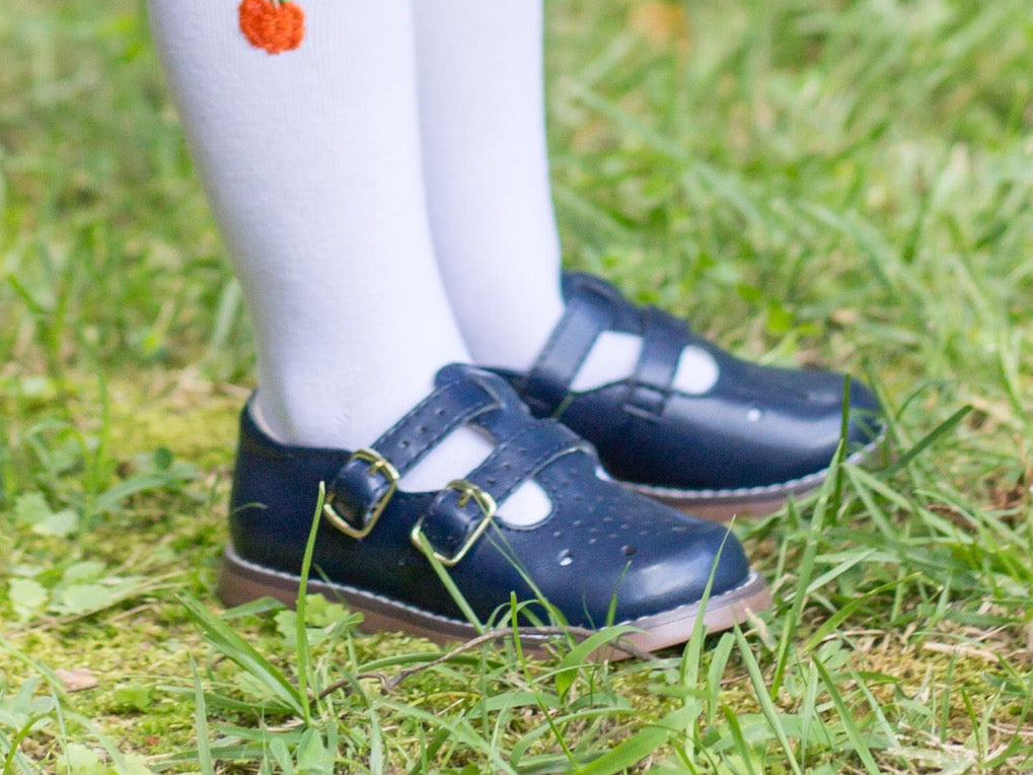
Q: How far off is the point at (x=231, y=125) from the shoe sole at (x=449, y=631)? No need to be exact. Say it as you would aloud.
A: seventeen centimetres
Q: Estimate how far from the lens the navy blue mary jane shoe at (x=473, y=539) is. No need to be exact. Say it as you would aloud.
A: seventy-four centimetres
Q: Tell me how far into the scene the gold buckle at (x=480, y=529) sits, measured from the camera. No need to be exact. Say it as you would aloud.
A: seventy-four centimetres
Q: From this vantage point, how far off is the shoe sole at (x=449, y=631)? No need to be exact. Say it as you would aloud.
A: seventy-five centimetres
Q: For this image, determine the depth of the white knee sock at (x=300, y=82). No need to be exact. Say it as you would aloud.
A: seventy-two centimetres
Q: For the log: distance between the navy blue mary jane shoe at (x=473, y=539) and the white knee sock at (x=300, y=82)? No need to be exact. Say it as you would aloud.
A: fifteen centimetres
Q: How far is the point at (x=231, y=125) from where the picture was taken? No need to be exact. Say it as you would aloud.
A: seventy-three centimetres
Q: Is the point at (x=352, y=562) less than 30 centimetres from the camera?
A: no
